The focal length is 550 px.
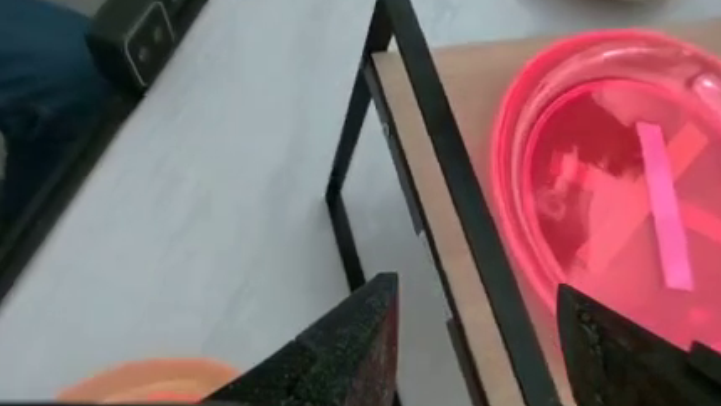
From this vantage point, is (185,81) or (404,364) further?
(185,81)

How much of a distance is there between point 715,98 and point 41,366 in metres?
0.356

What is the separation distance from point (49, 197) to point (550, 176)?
0.935 feet

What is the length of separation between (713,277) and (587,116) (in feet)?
0.267

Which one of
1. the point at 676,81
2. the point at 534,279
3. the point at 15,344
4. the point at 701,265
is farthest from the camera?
the point at 15,344

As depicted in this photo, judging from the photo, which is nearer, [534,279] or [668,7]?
[534,279]

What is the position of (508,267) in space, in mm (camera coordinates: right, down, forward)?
(44, 19, 158)

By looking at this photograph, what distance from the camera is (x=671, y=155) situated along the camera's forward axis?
22.0cm

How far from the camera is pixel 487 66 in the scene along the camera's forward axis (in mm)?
229

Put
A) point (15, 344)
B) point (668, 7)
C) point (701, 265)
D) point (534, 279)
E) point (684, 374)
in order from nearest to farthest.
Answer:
point (684, 374), point (534, 279), point (701, 265), point (15, 344), point (668, 7)

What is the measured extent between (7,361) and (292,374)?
0.289 meters

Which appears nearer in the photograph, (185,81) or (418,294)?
(418,294)

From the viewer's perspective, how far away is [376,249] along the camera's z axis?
346 millimetres

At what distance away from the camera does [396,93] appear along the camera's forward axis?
0.705 feet

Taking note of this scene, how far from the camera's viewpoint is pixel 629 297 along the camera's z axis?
0.190m

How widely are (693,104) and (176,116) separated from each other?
29.9cm

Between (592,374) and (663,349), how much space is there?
18 millimetres

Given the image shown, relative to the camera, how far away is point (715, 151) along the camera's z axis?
22.5 cm

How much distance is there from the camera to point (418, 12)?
16.85 inches

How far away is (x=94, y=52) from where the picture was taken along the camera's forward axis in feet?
1.115

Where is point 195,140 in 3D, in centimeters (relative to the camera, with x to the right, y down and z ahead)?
(-10.4, -4.0, 35.8)

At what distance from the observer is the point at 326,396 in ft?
0.203

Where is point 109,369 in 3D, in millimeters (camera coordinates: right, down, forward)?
(-129, 87, 297)
